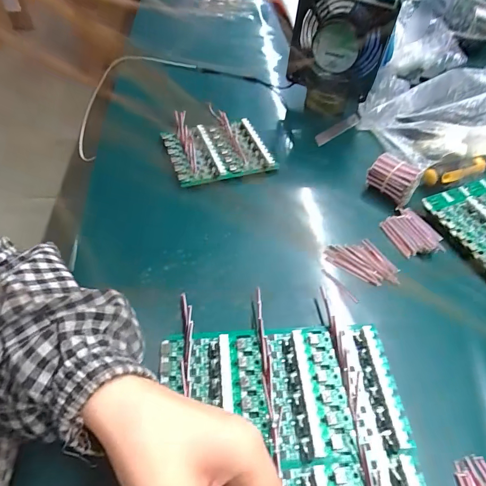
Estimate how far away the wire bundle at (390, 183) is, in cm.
43.1
